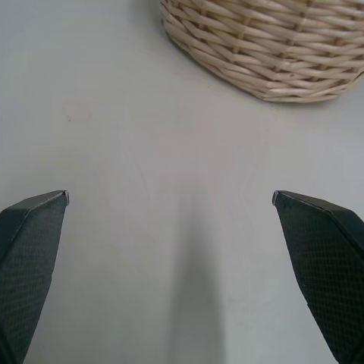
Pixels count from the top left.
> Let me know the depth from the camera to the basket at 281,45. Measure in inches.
8.2 in.
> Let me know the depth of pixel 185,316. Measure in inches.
4.7 in.
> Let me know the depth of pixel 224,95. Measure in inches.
8.8 in.
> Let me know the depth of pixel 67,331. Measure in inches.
3.8 in.
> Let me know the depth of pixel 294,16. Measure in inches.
7.6 in.
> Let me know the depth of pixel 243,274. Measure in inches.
5.4 in.
